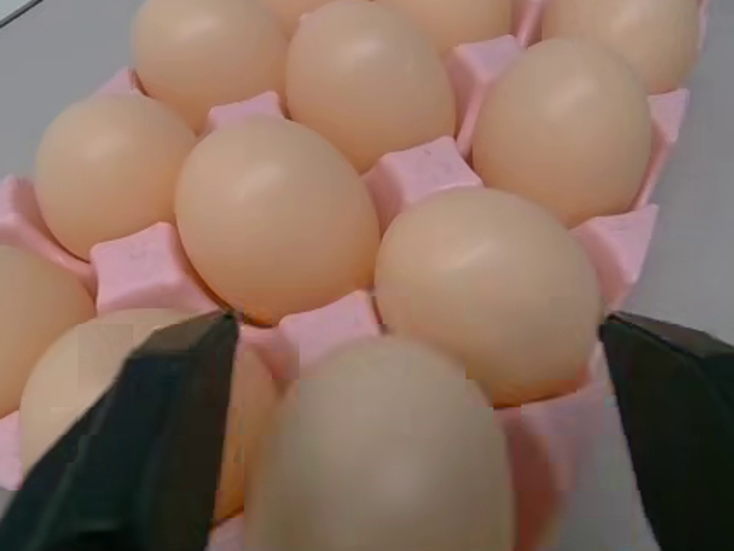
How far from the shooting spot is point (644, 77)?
164mm

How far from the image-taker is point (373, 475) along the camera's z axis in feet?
0.28

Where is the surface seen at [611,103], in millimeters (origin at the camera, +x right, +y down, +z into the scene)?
(51, -36, 144)

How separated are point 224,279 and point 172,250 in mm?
14

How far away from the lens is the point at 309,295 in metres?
0.13

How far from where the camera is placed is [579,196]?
0.14 metres

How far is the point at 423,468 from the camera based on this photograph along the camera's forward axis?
8.8 centimetres

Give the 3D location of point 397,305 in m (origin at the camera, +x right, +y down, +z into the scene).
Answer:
(0.005, 0.005, 0.118)

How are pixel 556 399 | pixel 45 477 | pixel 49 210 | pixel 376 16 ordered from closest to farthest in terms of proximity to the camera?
pixel 45 477 < pixel 556 399 < pixel 49 210 < pixel 376 16

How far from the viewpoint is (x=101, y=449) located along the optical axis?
0.07 metres

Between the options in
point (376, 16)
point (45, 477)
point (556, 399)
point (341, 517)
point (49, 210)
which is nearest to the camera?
point (45, 477)

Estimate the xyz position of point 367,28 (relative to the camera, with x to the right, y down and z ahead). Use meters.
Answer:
(0.000, -0.056, 0.156)

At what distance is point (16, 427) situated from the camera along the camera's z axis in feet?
0.37

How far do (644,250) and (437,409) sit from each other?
64mm

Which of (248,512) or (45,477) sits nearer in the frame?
(45,477)

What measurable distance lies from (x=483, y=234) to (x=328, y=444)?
0.154 feet

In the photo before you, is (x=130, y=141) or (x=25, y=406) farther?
(x=130, y=141)

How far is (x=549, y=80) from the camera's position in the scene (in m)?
0.14

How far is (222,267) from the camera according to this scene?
0.12 meters

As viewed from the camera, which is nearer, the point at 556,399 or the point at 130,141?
the point at 556,399

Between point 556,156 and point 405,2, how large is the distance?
6.9 centimetres

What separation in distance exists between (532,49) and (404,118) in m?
0.03

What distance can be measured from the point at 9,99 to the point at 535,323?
0.642 feet
